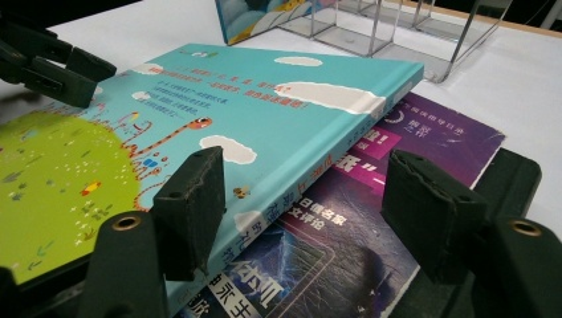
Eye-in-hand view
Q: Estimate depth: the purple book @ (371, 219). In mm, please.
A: That's 123 millimetres.
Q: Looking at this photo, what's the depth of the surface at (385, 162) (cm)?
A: It's about 14.5 centimetres away.
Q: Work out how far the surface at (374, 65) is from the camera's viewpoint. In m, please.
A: 0.173 metres or so.
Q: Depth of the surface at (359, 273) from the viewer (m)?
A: It's roughly 0.107 metres from the lens.
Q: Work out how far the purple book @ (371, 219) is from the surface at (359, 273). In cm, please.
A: About 2.5 centimetres, straight-line.
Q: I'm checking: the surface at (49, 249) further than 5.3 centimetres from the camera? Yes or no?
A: yes
